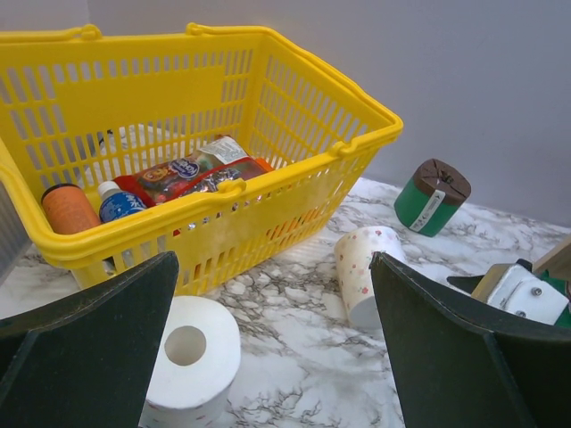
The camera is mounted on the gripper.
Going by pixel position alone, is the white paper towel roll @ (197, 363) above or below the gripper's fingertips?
below

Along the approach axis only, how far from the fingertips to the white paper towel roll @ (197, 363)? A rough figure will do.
approx. 2 centimeters

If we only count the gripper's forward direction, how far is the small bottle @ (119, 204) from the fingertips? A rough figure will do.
approx. 24 centimeters

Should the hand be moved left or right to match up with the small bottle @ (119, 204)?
left

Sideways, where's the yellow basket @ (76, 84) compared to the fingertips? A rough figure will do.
left: 27 centimeters

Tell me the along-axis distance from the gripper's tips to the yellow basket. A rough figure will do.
approx. 34 centimeters

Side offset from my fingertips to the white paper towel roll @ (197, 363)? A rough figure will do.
left: 8 centimeters

